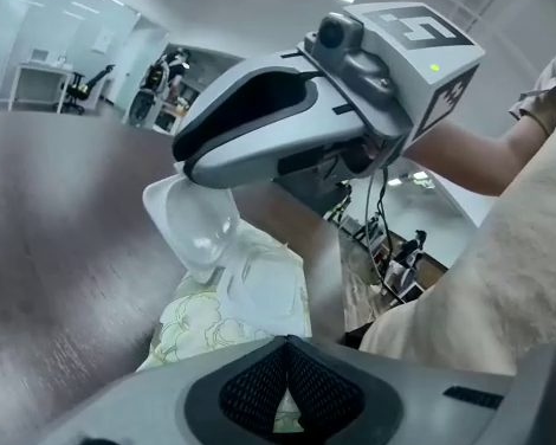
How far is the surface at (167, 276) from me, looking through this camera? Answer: 0.148 meters
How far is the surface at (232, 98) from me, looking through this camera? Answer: 0.103 meters
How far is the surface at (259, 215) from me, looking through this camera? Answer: 0.439 meters
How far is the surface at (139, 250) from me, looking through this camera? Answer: 0.150 meters
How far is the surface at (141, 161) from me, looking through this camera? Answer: 0.307 meters
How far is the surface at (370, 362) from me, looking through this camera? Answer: 0.062 meters
